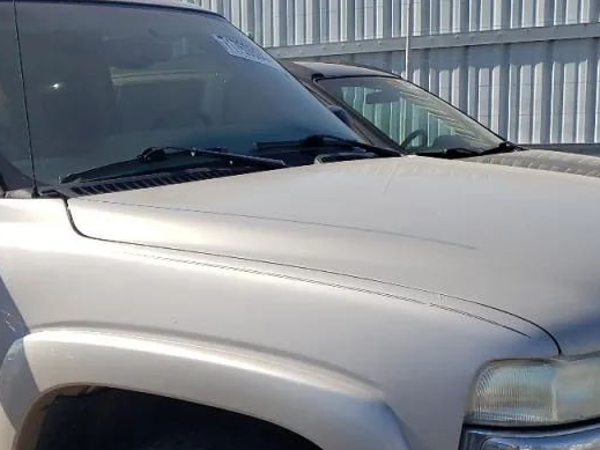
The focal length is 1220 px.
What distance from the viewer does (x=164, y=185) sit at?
3146 mm

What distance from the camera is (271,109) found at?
393 cm

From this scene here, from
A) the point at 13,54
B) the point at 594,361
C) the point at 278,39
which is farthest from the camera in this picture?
the point at 278,39

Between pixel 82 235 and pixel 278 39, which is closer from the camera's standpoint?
pixel 82 235

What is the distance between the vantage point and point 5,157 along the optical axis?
123 inches

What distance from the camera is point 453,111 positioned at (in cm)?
792

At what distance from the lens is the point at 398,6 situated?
38.2 ft

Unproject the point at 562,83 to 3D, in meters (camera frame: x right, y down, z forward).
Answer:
(2.17, -1.16, 10.79)

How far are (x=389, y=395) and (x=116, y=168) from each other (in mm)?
1198

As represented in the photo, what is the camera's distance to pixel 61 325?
277cm

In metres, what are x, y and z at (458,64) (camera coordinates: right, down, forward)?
(1.38, -1.41, 11.34)

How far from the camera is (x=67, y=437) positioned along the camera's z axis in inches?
118

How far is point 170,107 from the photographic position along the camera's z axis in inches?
143

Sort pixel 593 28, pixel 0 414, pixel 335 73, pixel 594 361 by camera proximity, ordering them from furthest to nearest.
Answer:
1. pixel 593 28
2. pixel 335 73
3. pixel 0 414
4. pixel 594 361

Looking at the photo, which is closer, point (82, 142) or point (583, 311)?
point (583, 311)

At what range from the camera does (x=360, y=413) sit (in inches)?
92.7

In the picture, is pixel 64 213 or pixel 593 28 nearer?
pixel 64 213

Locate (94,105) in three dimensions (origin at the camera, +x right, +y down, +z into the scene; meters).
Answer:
(-0.58, -0.34, 3.44)

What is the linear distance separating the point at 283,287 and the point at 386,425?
0.36 metres

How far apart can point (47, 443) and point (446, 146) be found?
4.83m

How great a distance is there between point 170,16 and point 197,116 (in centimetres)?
63

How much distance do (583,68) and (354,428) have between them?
8.74 metres

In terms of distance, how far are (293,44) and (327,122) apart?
844 centimetres
